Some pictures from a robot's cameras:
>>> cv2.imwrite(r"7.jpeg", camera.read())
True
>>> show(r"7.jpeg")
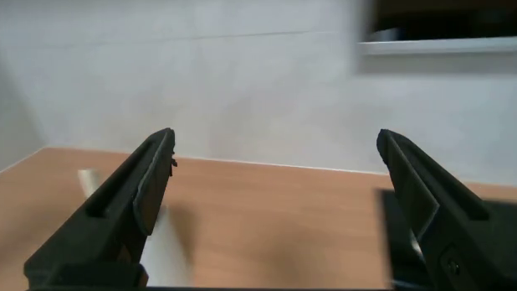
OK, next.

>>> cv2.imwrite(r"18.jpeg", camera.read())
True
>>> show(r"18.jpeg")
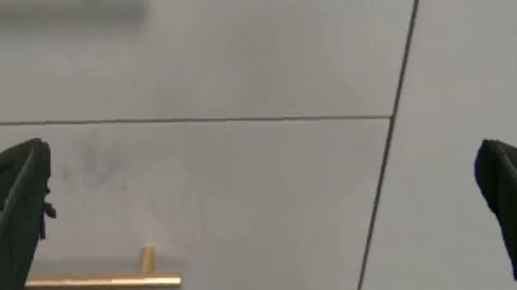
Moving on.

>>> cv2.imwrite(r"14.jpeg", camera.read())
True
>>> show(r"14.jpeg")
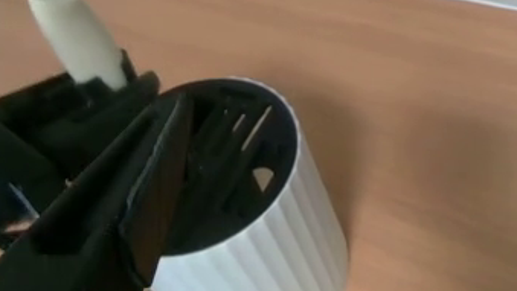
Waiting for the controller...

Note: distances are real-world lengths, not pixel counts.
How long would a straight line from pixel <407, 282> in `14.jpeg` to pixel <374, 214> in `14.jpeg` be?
I get 7.7 centimetres.
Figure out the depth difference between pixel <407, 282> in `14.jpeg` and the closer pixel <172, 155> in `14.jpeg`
Roughly 32.7 centimetres farther from the camera.
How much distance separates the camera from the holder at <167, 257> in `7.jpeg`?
It's 46.7 centimetres away.
